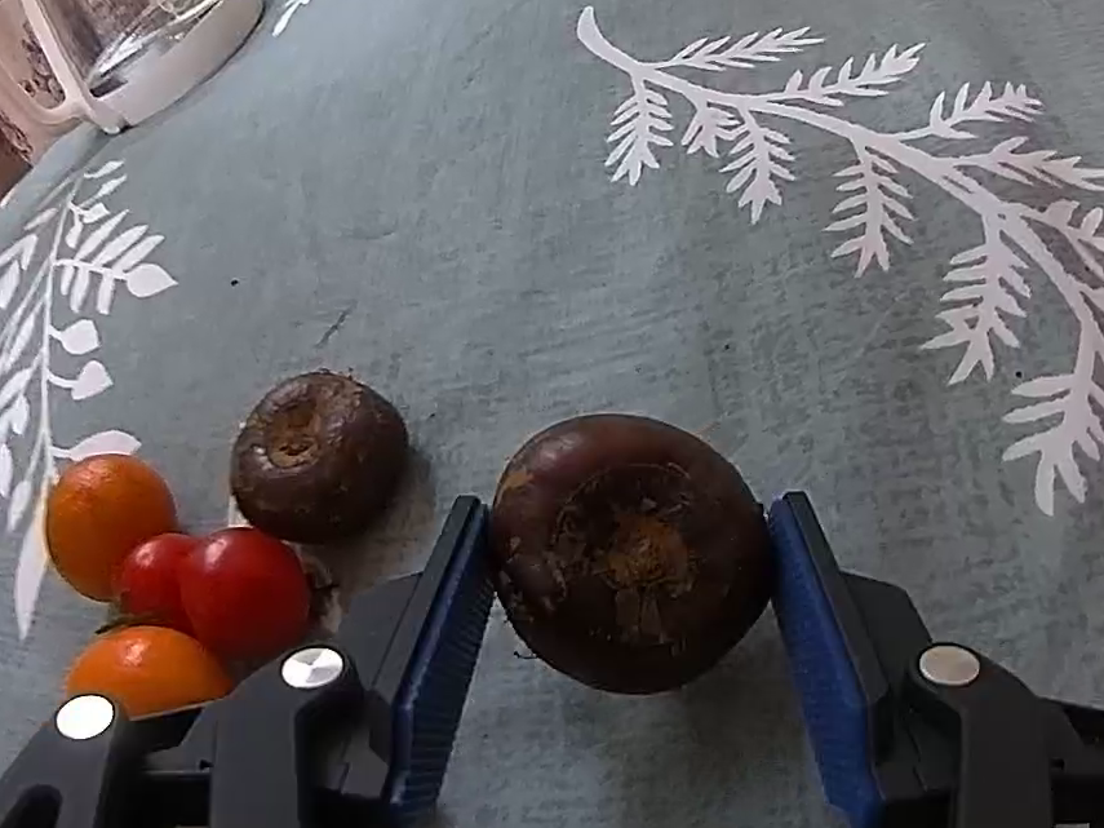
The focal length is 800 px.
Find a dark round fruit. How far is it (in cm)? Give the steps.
Position in the image: (626, 535)
Opposite edges: (500, 569), (766, 536)
Apparent size = √((766 − 500)² + (569 − 536)²) = 268 px
Real size ≈ 3.8 cm
Depth = focal length × real size ÷ apparent size = 800 × 3.8 ÷ 268 = 11.3 cm
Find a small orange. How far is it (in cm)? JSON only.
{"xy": [103, 507], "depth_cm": 16.1}
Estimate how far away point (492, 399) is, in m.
0.182
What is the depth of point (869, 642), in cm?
7.9
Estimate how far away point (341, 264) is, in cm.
24.0
